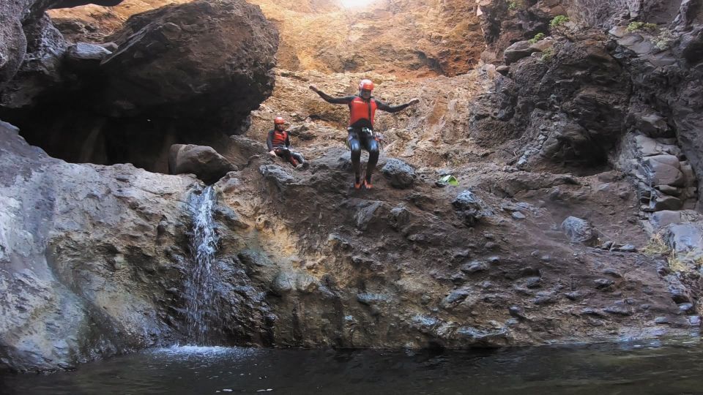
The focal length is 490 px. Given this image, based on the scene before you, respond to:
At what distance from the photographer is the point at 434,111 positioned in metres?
17.1

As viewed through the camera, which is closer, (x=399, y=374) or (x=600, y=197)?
(x=399, y=374)

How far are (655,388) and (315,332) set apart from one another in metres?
3.89

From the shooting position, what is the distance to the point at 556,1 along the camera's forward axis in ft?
48.6

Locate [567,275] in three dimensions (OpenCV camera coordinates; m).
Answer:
(3.05, 1.10, 6.95)

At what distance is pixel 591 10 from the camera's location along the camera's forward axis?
41.8 ft

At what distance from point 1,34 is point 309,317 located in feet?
20.3

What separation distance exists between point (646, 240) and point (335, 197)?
218 inches

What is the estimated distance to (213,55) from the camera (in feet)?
35.4

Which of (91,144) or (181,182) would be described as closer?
(181,182)

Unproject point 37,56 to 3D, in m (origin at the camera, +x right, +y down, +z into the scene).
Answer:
(-6.37, -2.86, 10.00)

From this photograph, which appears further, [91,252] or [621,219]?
[621,219]

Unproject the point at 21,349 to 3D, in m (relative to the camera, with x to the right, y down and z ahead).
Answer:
(-3.23, 1.49, 4.82)

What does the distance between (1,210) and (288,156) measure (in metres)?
5.17

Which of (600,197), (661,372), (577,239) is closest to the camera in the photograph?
(661,372)

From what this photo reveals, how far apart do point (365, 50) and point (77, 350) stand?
19.1 meters

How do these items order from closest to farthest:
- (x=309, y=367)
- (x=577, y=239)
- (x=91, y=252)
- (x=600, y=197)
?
1. (x=309, y=367)
2. (x=91, y=252)
3. (x=577, y=239)
4. (x=600, y=197)

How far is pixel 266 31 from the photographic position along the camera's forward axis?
1202cm

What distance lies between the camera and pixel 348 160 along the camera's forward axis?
8.64 m

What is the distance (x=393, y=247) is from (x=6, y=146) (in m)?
5.90

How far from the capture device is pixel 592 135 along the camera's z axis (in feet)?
37.4

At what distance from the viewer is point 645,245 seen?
27.9ft

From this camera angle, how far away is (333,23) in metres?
23.7
